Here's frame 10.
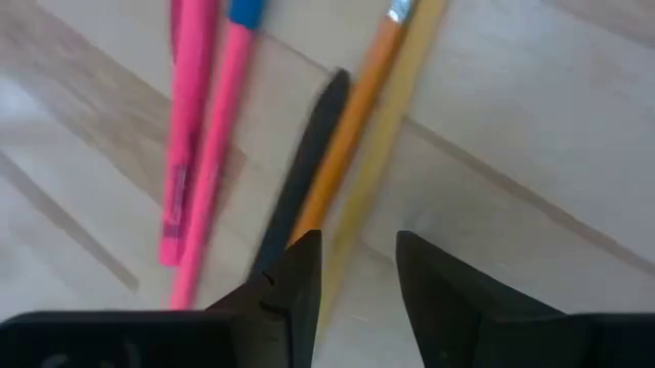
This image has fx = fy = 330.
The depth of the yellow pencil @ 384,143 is 4 in.
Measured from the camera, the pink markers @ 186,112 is 5 in away.
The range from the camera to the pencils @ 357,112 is 4 in.
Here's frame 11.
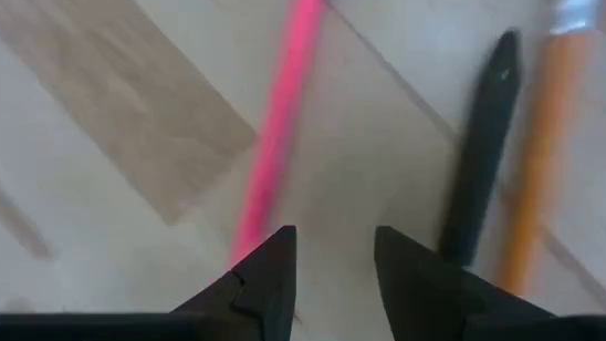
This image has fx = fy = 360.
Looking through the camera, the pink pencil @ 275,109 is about 4 in away.
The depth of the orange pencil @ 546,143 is 4 in.
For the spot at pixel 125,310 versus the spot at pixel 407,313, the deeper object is the spot at pixel 125,310.
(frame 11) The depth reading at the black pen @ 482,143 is 4 in.
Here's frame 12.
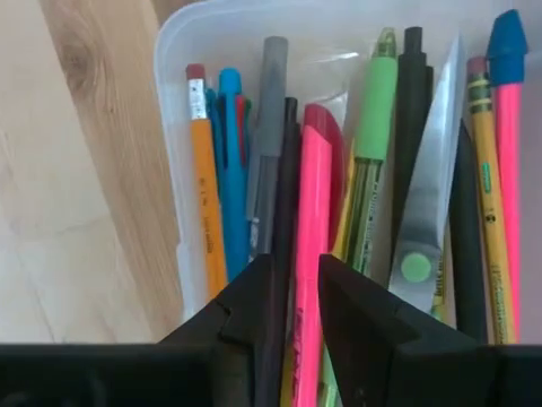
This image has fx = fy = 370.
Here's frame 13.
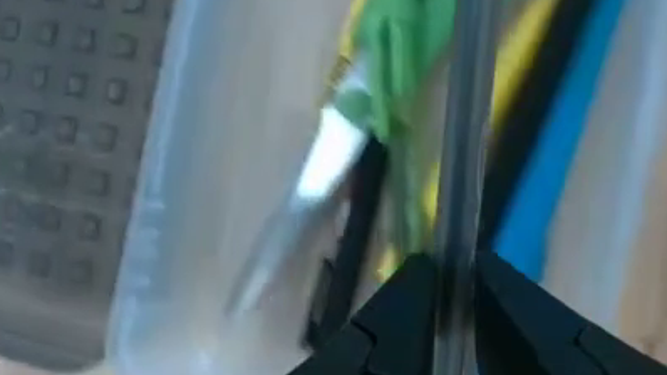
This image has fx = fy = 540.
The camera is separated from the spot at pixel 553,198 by 6 in.
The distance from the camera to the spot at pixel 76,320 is 8 in.
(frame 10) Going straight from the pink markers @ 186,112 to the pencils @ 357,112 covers 3 in.
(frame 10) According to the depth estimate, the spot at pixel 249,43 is 5 in from the camera.
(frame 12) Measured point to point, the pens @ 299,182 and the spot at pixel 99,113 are 3 in apart.
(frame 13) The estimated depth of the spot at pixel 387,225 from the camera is 7 in.
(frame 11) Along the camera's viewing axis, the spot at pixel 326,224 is 5 in out.
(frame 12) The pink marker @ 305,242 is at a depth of 5 in.
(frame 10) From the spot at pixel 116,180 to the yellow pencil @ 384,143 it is 5 in.
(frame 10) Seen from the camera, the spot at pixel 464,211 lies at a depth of 4 in.
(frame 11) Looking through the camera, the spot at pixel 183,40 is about 5 in away.
